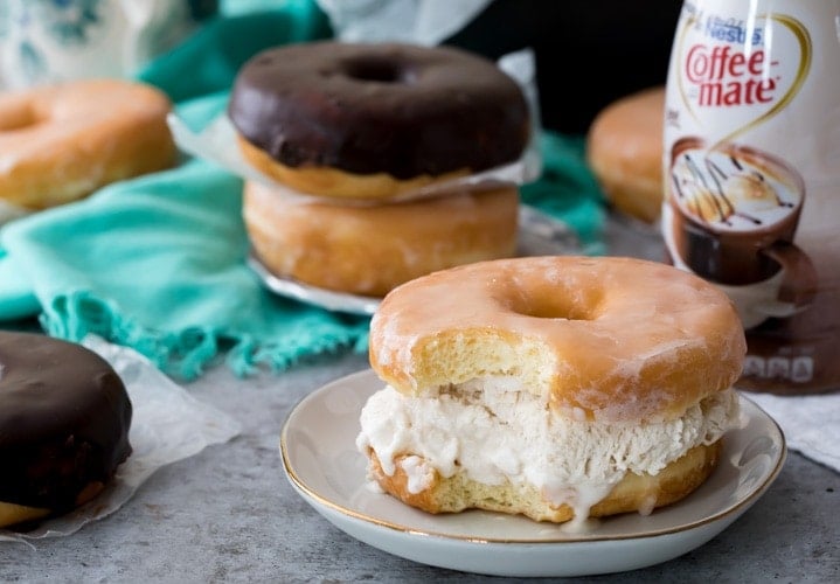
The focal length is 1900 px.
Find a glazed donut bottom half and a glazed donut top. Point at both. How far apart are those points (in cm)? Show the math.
Glazed donut bottom half: pixel (533, 496), depth ≈ 47.4 cm
Glazed donut top: pixel (566, 334), depth ≈ 46.4 cm
Gap across the image ≈ 4.1 cm
Depth gap = 47.4 − 46.4 = 1.0 cm
Total distance = √(gap across the image² + depth gap²) = √(4.1² + 1.0²) = 4.2 cm
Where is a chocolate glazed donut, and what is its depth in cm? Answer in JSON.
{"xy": [379, 109], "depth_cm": 62.8}
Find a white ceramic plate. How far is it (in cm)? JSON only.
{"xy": [512, 535], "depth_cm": 46.8}
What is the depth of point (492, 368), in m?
0.474
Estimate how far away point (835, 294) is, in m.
0.558
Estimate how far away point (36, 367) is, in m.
0.522
